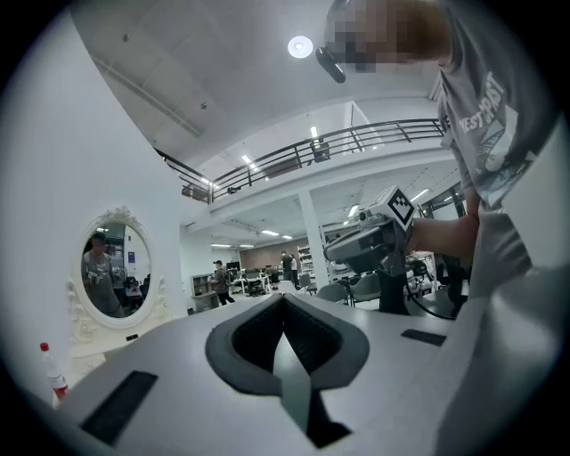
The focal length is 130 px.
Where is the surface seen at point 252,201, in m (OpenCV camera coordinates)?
(-0.655, -0.571, 2.792)

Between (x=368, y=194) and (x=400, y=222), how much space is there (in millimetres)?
3694

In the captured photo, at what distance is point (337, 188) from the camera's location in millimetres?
2697

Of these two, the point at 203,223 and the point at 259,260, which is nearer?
the point at 203,223

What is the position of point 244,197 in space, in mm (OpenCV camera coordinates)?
(-836, -674, 2798)

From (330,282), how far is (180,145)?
5.944 meters

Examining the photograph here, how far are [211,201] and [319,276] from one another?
3.141 metres

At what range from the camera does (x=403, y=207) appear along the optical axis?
7.79 inches

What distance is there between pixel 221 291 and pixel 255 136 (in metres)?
4.957

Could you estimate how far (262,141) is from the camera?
4090 millimetres

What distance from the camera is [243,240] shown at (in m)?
5.038

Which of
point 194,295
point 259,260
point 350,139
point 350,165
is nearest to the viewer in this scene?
point 350,165

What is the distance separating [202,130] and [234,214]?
3.146 metres

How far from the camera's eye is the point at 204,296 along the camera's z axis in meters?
3.285

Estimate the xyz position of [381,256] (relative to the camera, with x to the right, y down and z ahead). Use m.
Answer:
(0.189, 0.055, 0.222)

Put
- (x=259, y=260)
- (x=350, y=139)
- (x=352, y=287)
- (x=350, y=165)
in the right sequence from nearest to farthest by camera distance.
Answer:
(x=352, y=287) < (x=350, y=165) < (x=350, y=139) < (x=259, y=260)

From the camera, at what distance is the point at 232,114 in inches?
117.95

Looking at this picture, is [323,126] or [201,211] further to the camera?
[323,126]

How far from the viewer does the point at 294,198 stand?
2736 mm

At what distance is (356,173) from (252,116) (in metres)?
3.195

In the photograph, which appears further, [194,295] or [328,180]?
[194,295]

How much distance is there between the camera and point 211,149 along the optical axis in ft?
12.304

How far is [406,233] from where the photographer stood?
7.74 inches
